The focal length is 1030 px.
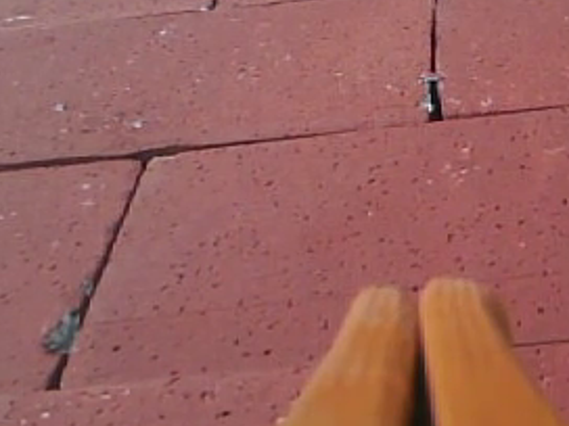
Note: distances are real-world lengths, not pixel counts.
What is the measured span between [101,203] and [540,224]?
16.6cm

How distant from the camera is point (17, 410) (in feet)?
1.065

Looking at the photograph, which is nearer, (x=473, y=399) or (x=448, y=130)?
(x=473, y=399)

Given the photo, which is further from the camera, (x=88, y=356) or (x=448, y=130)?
(x=448, y=130)

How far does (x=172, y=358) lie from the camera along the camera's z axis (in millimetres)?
328

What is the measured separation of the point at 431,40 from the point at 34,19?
217mm

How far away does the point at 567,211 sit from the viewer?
0.336 m

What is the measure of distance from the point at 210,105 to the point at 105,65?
0.073m

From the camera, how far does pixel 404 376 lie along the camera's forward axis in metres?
0.095

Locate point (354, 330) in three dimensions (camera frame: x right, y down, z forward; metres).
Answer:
(0.007, 0.012, 0.104)

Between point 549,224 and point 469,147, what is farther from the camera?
point 469,147

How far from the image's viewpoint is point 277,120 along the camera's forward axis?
420mm

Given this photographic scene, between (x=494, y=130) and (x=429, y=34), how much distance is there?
8.7 cm

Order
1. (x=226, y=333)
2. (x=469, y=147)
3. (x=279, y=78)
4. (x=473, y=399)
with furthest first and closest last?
(x=279, y=78) → (x=469, y=147) → (x=226, y=333) → (x=473, y=399)

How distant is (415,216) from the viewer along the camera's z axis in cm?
35.3

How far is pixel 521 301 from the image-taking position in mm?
310

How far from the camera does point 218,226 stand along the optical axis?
14.70 inches

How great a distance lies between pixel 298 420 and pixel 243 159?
0.317 meters

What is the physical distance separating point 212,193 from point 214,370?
0.291 ft

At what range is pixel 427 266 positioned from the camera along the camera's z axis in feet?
1.089

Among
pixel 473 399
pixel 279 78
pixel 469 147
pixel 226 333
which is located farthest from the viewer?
pixel 279 78

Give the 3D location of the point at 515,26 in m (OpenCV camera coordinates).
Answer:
(0.101, -0.082, 0.441)

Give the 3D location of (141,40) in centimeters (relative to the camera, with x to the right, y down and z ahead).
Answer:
(-6.8, -8.3, 50.0)
